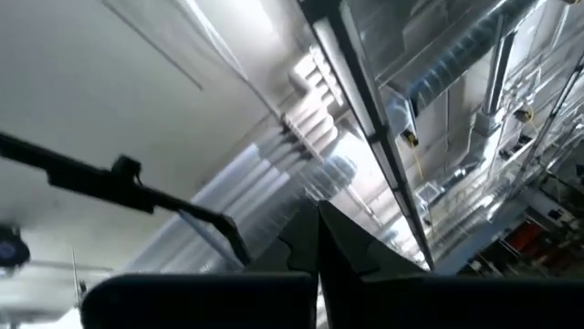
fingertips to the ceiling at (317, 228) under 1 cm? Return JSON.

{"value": false}

